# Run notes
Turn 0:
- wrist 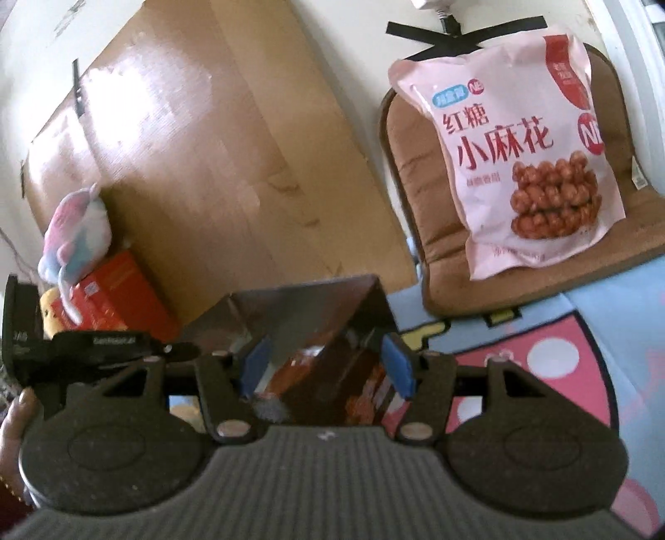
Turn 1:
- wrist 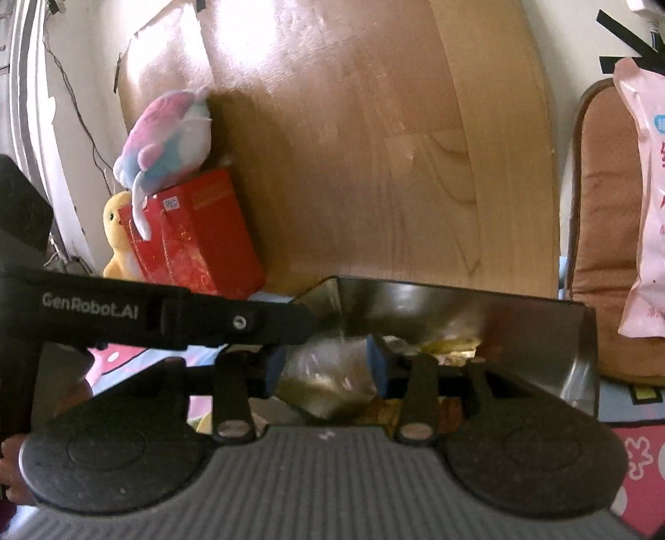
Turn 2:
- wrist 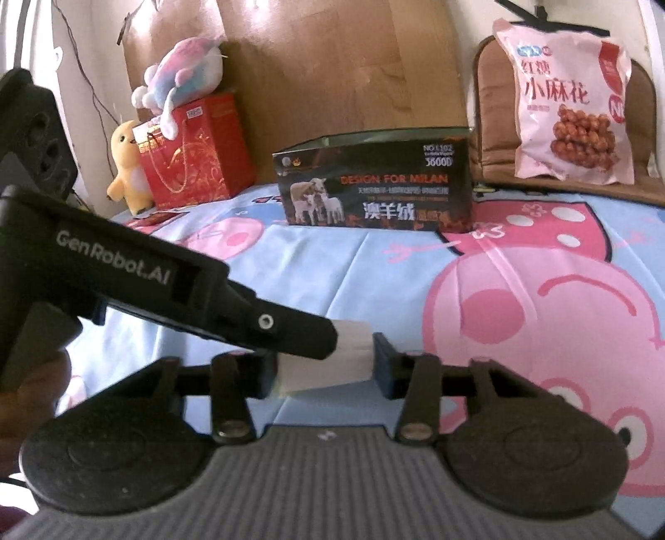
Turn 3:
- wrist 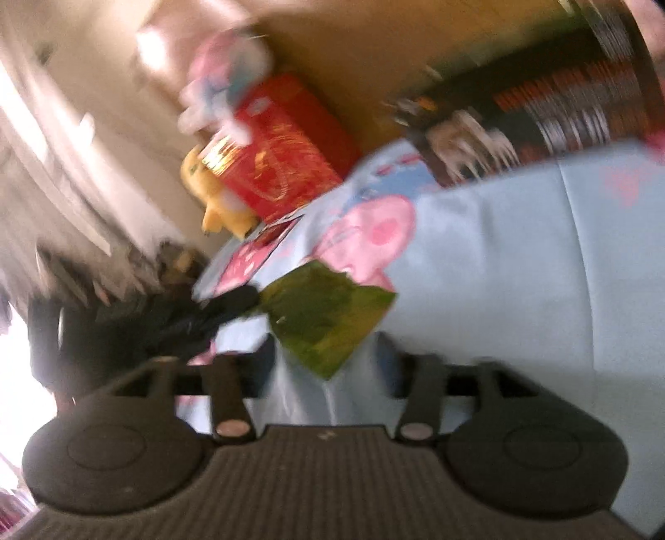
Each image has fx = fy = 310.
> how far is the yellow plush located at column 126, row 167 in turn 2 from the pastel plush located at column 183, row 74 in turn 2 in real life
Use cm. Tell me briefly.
They're about 27.2 centimeters apart.
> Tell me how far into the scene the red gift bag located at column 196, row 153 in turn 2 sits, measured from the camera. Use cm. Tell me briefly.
I'd estimate 49.4 centimeters.
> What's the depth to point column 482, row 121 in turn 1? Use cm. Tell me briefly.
Somewhere near 23.6 centimeters.
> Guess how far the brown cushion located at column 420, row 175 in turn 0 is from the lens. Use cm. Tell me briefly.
About 33.1 centimeters from the camera.
